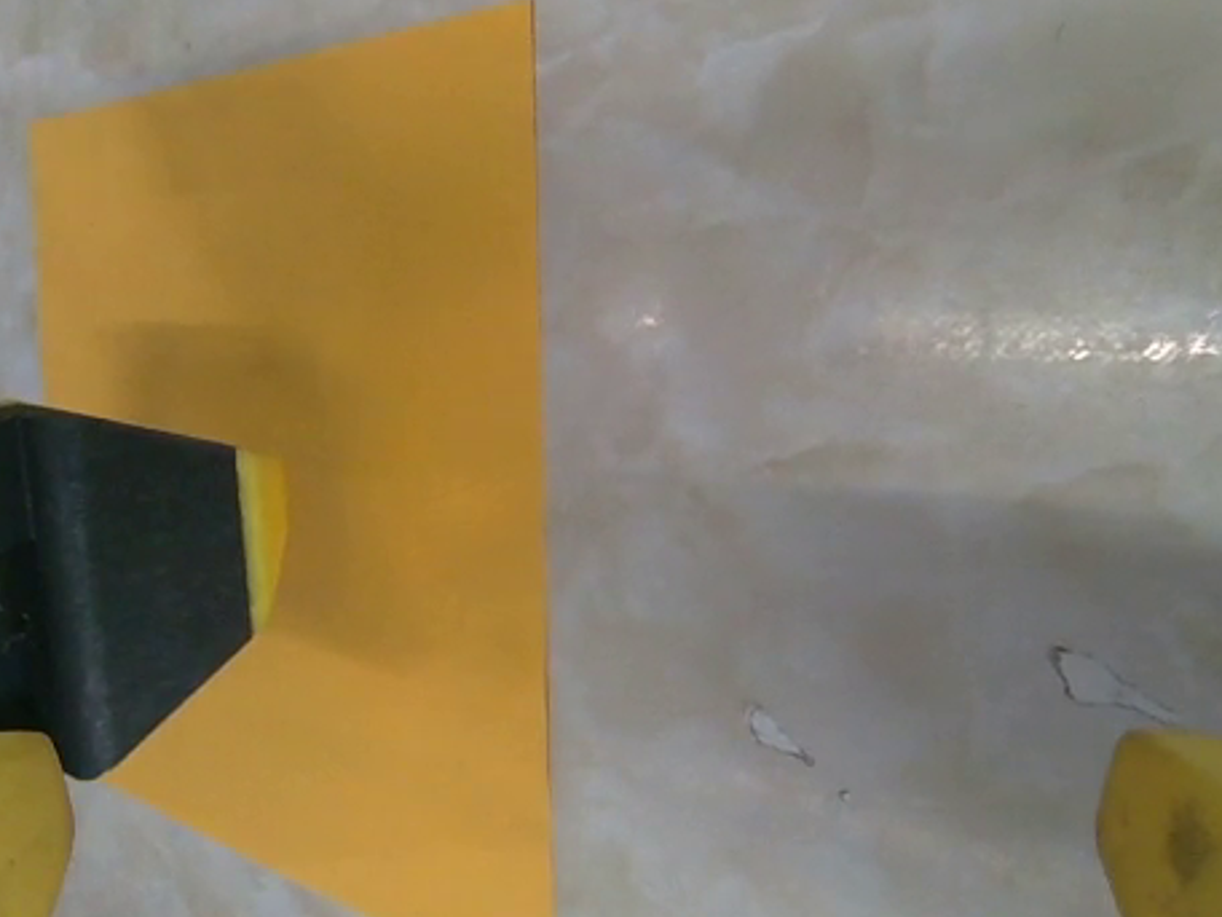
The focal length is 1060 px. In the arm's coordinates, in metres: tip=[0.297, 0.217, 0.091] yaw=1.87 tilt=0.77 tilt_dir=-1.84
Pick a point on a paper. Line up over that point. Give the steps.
Paper: pixel (290, 248)
Where the gripper would land: (927, 595)
Offset right in the picture ~ -0.146 m
Offset up in the picture ~ 0.058 m
Picture right, in the arm's axes = (cos(yaw), sin(yaw)) = (cos(1.87), sin(1.87)) = (-0.295, 0.956)
Picture up, in the arm's axes = (-sin(yaw), cos(yaw)) = (-0.956, -0.295)
Move = offset right * picture right + offset up * picture up = -0.146 * (-0.295, 0.956) + 0.058 * (-0.956, -0.295) = (-0.012, -0.157) m
Target = tip + move = (0.297, 0.217) + (-0.012, -0.157) = (0.285, 0.060) m
Length of the move = sqrt((-0.012)**2 + (-0.157)**2) = 0.157 m
Lined up before moving (within 0.02 m)? 0.157 >= 0.02, so no
